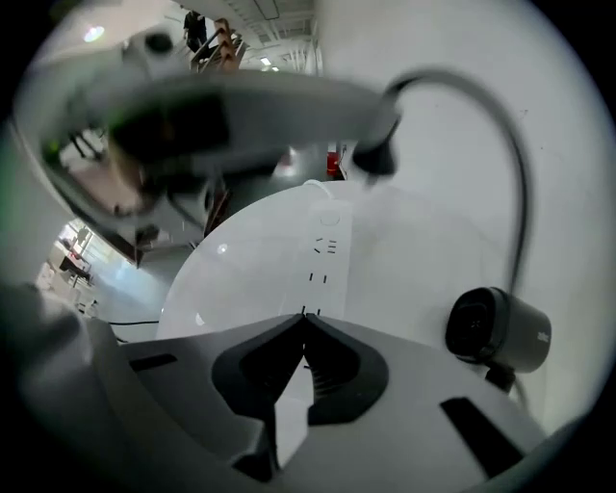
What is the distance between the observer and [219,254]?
0.223 m

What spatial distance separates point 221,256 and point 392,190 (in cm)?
32.9

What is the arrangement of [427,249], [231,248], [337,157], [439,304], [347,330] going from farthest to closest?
[337,157] → [231,248] → [427,249] → [439,304] → [347,330]

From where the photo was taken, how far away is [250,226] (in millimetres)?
247

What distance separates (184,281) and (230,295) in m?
0.098

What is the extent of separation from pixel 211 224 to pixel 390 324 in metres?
1.720

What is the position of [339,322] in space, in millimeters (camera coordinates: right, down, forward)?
(16, 42, 72)

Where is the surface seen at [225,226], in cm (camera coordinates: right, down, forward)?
(-15.6, -3.3, 25.2)

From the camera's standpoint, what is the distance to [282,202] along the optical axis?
0.882 feet

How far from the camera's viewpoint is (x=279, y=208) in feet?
0.861

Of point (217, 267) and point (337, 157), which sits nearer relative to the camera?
point (217, 267)

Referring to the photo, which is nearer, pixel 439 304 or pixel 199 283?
pixel 439 304

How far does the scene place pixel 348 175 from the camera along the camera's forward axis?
127.6cm

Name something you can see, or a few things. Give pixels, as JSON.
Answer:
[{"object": "power strip", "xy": [322, 253]}, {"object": "plug", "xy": [376, 155]}]

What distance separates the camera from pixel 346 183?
0.873 feet

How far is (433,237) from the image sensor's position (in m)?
0.180

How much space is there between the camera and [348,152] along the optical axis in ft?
3.748

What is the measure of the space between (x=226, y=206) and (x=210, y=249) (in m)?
1.747
